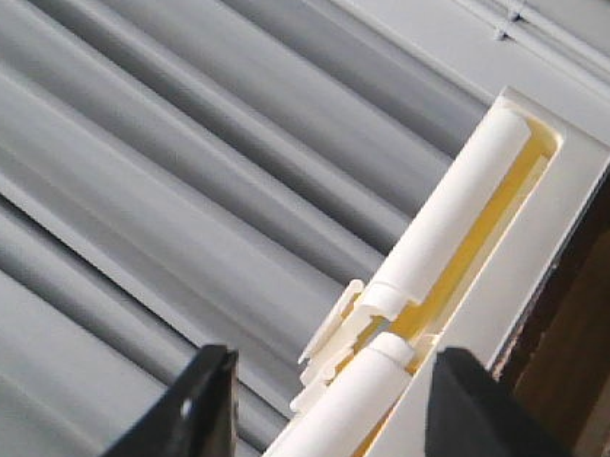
<question>Order point (x=367, y=102) and point (x=51, y=360) by distance to the camera: which is closest?</question>
<answer>Point (x=51, y=360).</answer>
<question>What's the z-distance of point (x=332, y=168) from the camera?</question>
<answer>Approx. 38.3 in.</answer>
<question>What's the depth of point (x=469, y=251) in this frame?</question>
<answer>Approx. 14.4 in.</answer>
